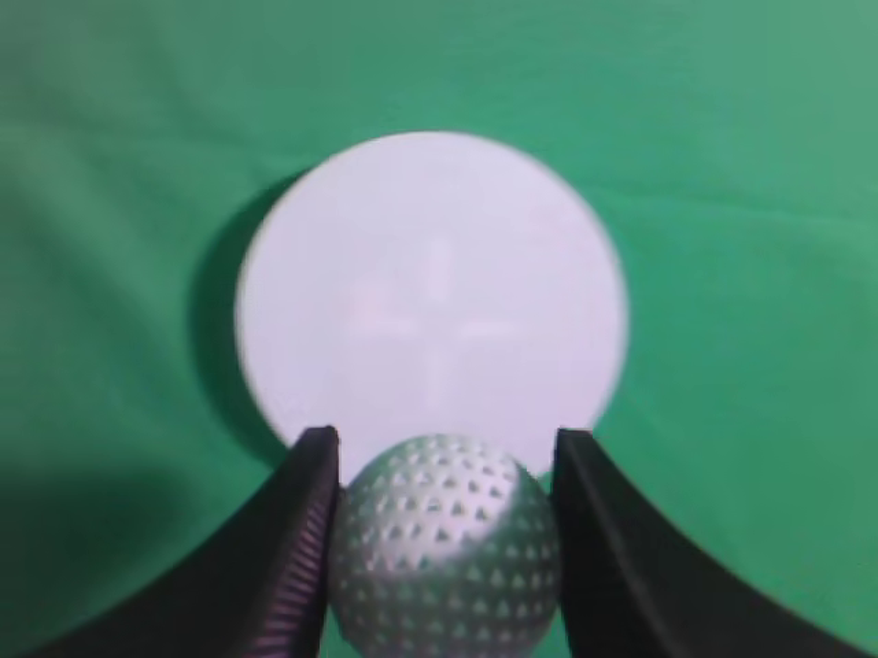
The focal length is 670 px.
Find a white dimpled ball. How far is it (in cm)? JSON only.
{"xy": [447, 540], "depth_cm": 9.7}
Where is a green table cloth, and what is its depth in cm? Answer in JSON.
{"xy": [741, 207], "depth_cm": 21.3}
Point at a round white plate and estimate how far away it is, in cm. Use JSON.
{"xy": [430, 295], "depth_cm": 21.3}
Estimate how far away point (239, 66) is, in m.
0.22
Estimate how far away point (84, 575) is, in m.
0.24
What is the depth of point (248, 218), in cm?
22.1
